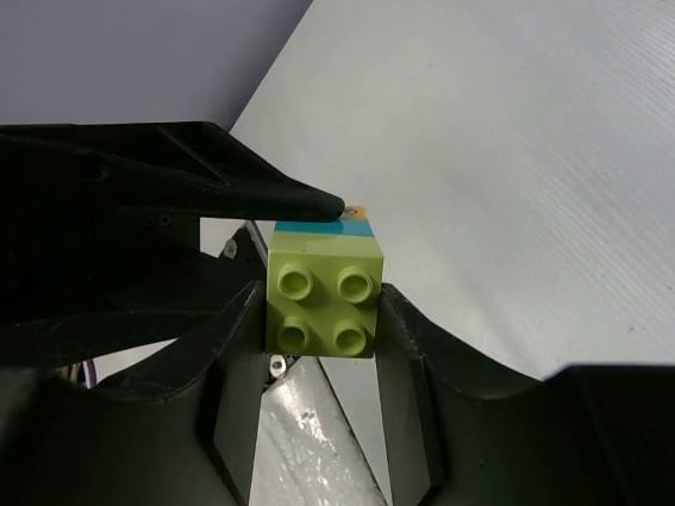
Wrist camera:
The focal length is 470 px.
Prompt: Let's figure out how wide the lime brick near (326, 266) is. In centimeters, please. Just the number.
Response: 3.1

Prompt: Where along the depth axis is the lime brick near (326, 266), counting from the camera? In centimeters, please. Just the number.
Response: 13.0

